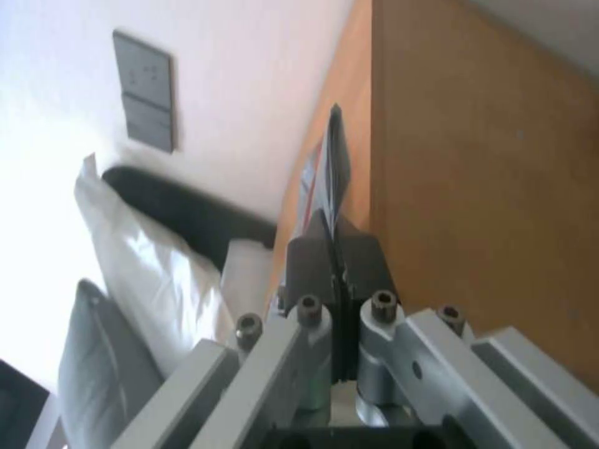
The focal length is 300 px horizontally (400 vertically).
Question: depth of the spot at (113, 143)
Round it.
Answer: About 62 centimetres

Question: what depth is the spot at (186, 309) at
Round it.
Answer: About 63 centimetres

Question: Find which of the spot at (533, 332) and the spot at (499, 161) lies farther from the camera.
Answer: The spot at (499, 161)

Question: Compute the depth of the spot at (479, 320) in camera coordinates. Round it.
Answer: About 18 centimetres

Question: Depth reading at the spot at (28, 240)? Round it.
Answer: About 94 centimetres

Question: is the spot at (148, 287) further away than 100 centimetres from cam
Answer: No

Question: Can you estimate how far the spot at (148, 287) is from the spot at (479, 320)? Round it.
Answer: About 62 centimetres

